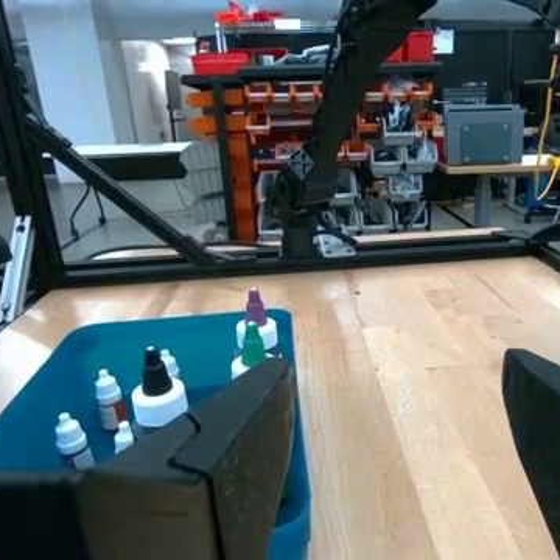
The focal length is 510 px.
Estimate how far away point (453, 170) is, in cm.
205.4
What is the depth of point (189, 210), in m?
2.928
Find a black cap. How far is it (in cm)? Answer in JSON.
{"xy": [157, 383], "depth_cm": 26.3}
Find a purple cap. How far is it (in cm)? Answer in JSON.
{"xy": [254, 304], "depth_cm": 33.9}
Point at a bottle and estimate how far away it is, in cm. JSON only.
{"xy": [72, 437], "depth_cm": 33.1}
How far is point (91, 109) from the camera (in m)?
4.105
